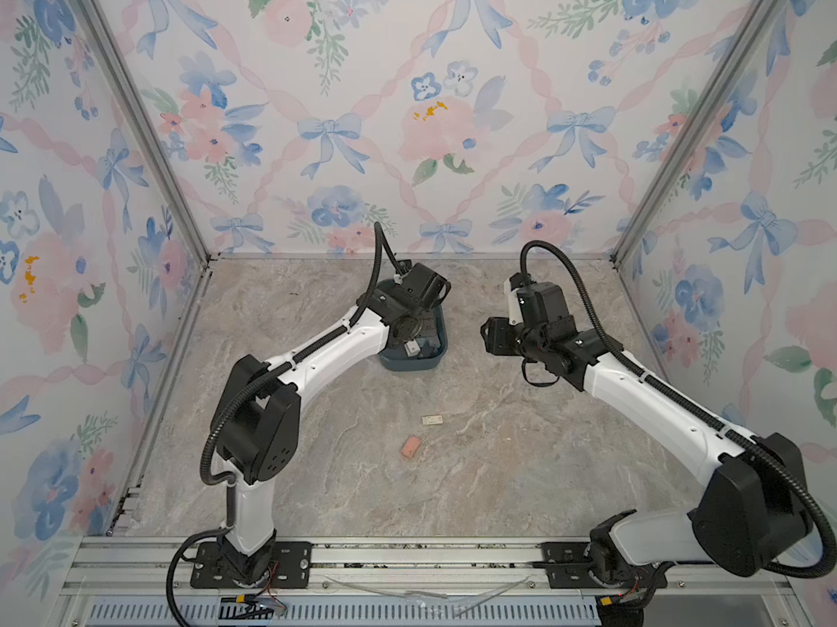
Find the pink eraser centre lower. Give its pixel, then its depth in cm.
(412, 442), 88.9 cm
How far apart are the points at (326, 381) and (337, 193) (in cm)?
67.6
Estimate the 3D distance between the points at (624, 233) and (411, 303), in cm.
82.6
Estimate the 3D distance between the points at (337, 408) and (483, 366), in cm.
34.8
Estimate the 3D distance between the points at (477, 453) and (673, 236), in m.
0.705
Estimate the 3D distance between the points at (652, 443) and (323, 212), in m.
0.928
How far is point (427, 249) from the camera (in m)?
1.249
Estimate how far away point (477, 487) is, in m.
0.842
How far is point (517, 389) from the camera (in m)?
0.974
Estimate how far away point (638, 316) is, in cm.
115.7
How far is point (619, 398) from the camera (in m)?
0.544
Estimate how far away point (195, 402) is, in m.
0.949
